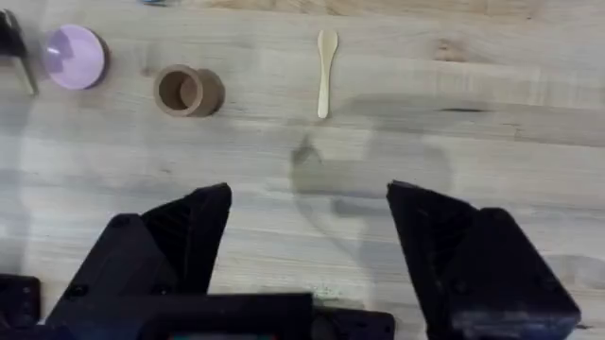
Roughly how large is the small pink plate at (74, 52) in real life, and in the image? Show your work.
Actual span ≈ 8.0 cm
Opposite edges: (60, 85), (88, 29)
Apparent span = √((88 − 60)² + (85 − 29)²) = 63 px
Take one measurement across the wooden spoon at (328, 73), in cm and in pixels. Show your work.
Actual span ≈ 10.3 cm
Opposite edges: (328, 30), (328, 114)
Apparent span = 114 − 30 = 84 px
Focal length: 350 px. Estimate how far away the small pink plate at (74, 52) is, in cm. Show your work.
Distance = focal length × actual span ÷ apparent span = 350 × 8.0 ÷ 63 = 44.4 cm
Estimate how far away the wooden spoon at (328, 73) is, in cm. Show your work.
Distance = focal length × actual span ÷ apparent span = 350 × 10.3 ÷ 84 = 42.9 cm
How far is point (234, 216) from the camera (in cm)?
46.2
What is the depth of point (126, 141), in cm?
45.7
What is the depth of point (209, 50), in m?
0.437
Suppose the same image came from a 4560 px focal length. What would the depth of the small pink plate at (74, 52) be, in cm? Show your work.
Distance = focal length × actual span ÷ apparent span = 4560 × 8.0 ÷ 63 = 579.0 cm
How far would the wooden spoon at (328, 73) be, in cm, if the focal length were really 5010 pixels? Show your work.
Distance = focal length × actual span ÷ apparent span = 5010 × 10.3 ÷ 84 = 614.3 cm
